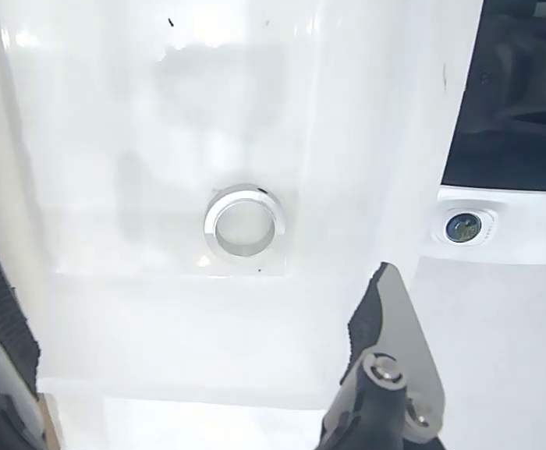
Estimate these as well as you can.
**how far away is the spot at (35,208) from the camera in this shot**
21.9 cm

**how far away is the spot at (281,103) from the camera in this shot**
21.6 cm

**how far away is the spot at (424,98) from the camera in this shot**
22.5 cm

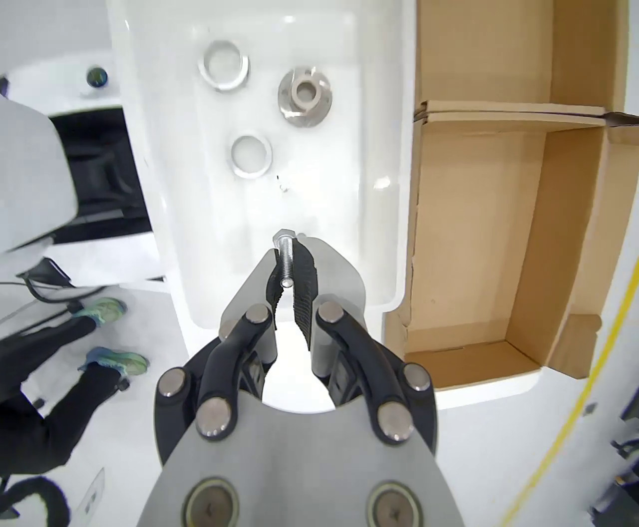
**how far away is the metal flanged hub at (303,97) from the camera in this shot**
23.0 cm

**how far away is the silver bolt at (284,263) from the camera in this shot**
12.4 cm

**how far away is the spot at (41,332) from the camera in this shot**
81.8 cm

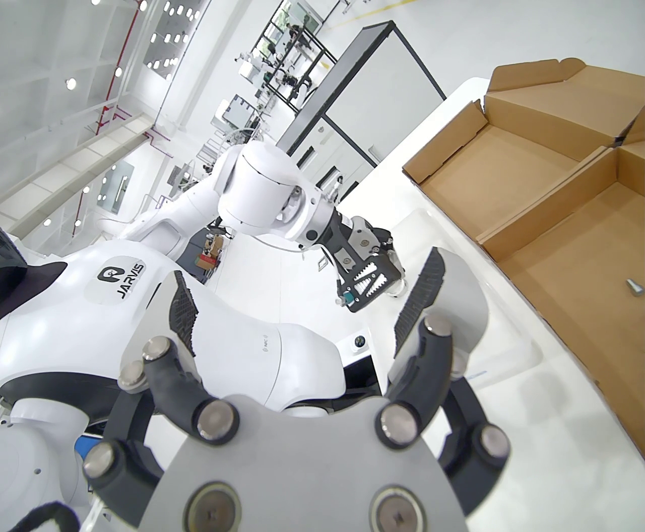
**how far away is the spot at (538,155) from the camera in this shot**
40.9 cm

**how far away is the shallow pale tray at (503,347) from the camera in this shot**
33.2 cm

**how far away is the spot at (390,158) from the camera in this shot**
80.3 cm

